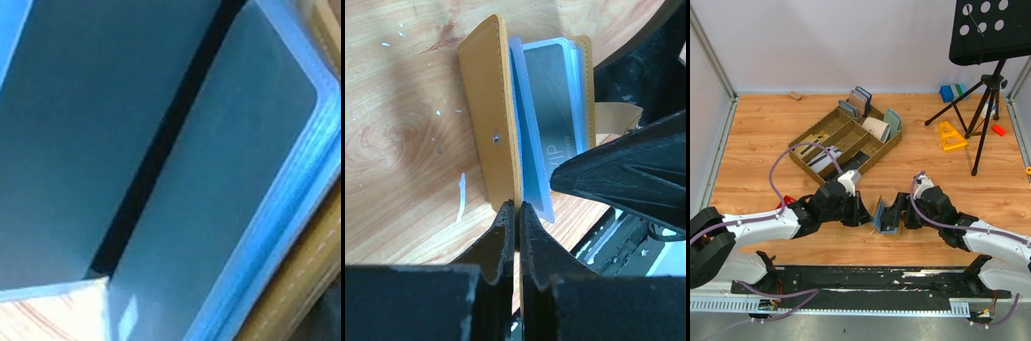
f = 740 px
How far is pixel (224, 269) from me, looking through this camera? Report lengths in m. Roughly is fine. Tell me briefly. The depth is 0.12 m.
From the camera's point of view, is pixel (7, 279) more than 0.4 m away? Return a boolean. False
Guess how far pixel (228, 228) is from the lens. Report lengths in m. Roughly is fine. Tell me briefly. Roughly 0.13 m.
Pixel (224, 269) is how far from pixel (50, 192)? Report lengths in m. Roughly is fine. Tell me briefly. I'd say 0.05 m.
